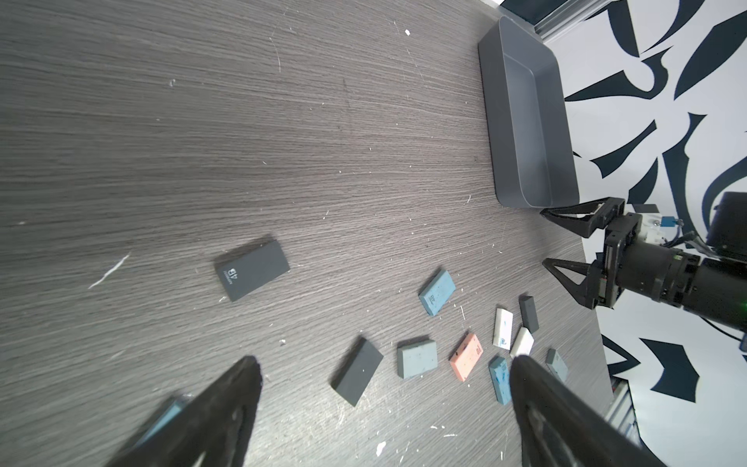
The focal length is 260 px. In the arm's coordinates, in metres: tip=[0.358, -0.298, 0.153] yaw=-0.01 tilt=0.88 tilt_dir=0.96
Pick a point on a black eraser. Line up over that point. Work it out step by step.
Black eraser: pixel (250, 271)
Going straight down, the gripper lands at: (283, 327)
Offset right in the picture ≈ -0.029 m
Offset up in the picture ≈ 0.040 m
Picture right, in the arm's axes = (cos(yaw), sin(yaw)) = (cos(-0.01), sin(-0.01)) = (1.000, -0.010)
Picture up, in the arm's axes = (-sin(yaw), cos(yaw)) = (0.010, 1.000)
Move = offset right · picture right + offset up · picture up = -0.029 · (1.000, -0.010) + 0.040 · (0.010, 1.000) = (-0.029, 0.040) m
Target = tip + move = (0.358, -0.298) + (-0.029, 0.040) = (0.329, -0.258) m
Length of the move = √((-0.029)² + 0.040²) = 0.049 m
Lined up already (within 0.02 m)? 0.049 ≥ 0.02, so no
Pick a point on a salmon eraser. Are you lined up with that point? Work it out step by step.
Salmon eraser: pixel (465, 357)
Going straight down, the gripper lands at: (283, 327)
Offset right in the picture ≈ 0.202 m
Offset up in the picture ≈ -0.044 m
Picture right, in the arm's axes = (cos(yaw), sin(yaw)) = (cos(-0.01), sin(-0.01)) = (1.000, -0.010)
Picture up, in the arm's axes = (-sin(yaw), cos(yaw)) = (0.010, 1.000)
Move = offset right · picture right + offset up · picture up = 0.202 · (1.000, -0.010) + (-0.044) · (0.010, 1.000) = (0.202, -0.046) m
Target = tip + move = (0.358, -0.298) + (0.202, -0.046) = (0.560, -0.344) m
Length of the move = √(0.202² + (-0.046)²) = 0.207 m
Lined up (within 0.02 m)? 0.207 ≥ 0.02, so no
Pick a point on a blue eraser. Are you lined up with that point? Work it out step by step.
Blue eraser: pixel (442, 287)
Going straight down, the gripper lands at: (283, 327)
Offset right in the picture ≈ 0.166 m
Offset up in the picture ≈ 0.029 m
Picture right, in the arm's axes = (cos(yaw), sin(yaw)) = (cos(-0.01), sin(-0.01)) = (1.000, -0.010)
Picture up, in the arm's axes = (-sin(yaw), cos(yaw)) = (0.010, 1.000)
Move = offset right · picture right + offset up · picture up = 0.166 · (1.000, -0.010) + 0.029 · (0.010, 1.000) = (0.166, 0.027) m
Target = tip + move = (0.358, -0.298) + (0.166, 0.027) = (0.524, -0.271) m
Length of the move = √(0.166² + 0.027²) = 0.168 m
Lined up (within 0.02 m)? 0.168 ≥ 0.02, so no
